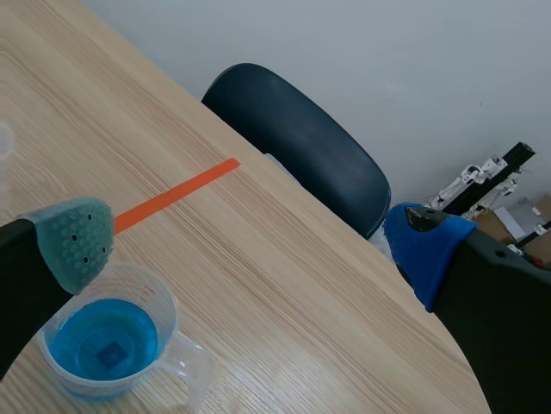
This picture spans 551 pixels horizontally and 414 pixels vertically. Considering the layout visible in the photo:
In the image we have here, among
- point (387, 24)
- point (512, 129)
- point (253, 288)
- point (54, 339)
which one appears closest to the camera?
point (54, 339)

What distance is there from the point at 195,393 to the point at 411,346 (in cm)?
30.9

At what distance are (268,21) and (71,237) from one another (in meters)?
1.141

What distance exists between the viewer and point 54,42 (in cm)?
55.3

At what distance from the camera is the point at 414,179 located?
1636mm

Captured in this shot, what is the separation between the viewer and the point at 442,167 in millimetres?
1594

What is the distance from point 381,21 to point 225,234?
3.264 ft

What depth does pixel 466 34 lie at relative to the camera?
3.746 ft

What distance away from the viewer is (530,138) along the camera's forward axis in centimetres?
150.5

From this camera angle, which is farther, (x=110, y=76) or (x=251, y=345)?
(x=110, y=76)

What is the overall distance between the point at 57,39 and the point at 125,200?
0.360 metres

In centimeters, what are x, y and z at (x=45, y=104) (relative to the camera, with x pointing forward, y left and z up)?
(45.9, 32.6, 13.9)

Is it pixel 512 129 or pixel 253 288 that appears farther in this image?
pixel 512 129

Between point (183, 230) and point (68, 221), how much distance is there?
1.137 feet

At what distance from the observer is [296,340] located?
1.308 feet

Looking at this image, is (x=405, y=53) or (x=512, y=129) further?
(x=512, y=129)

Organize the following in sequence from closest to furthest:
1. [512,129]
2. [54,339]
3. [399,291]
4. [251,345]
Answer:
1. [54,339]
2. [251,345]
3. [399,291]
4. [512,129]

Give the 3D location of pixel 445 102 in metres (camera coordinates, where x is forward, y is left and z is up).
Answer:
(1.332, -0.656, 0.410)

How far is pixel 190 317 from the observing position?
36.0cm

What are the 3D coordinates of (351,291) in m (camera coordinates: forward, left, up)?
(0.487, -0.102, -0.124)

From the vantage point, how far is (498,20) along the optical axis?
43.89 inches

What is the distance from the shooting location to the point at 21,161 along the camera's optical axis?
1.277 ft

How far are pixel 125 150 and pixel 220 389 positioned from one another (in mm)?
335
